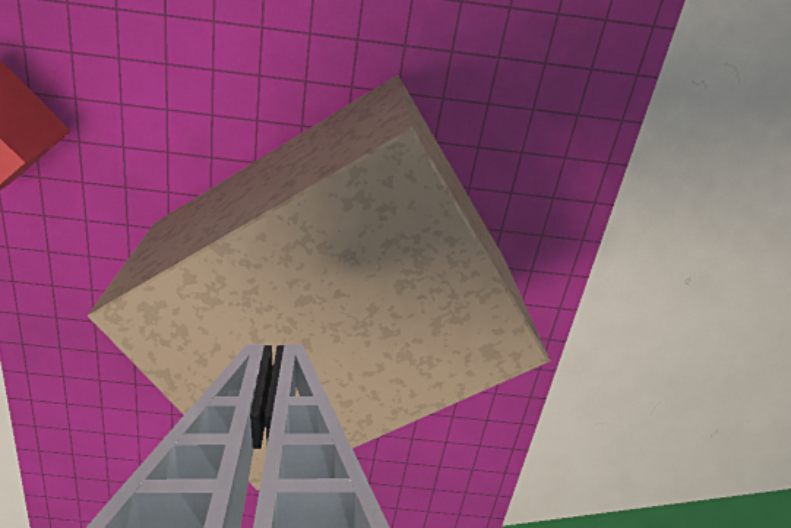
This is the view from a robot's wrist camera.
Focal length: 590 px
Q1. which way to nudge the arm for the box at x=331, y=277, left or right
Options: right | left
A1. right

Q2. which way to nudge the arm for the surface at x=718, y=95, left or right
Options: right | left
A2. right

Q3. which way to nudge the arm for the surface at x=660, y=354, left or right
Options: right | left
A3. right

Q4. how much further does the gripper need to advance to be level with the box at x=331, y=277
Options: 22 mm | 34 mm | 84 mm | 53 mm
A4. 34 mm

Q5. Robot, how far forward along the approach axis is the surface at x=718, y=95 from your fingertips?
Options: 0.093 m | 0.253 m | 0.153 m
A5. 0.093 m

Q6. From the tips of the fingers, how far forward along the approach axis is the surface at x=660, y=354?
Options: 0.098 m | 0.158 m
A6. 0.098 m

